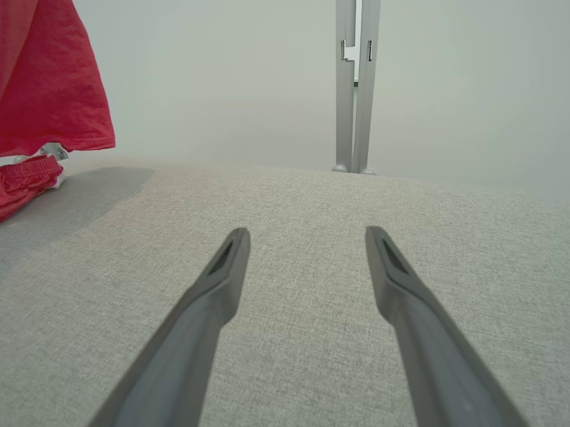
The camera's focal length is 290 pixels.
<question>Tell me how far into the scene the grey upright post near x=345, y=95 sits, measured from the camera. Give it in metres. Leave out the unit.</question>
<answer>0.620</answer>
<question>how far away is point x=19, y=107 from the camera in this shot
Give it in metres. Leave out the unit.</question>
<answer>0.331</answer>
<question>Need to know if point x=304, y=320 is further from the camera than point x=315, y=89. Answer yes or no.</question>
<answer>no</answer>
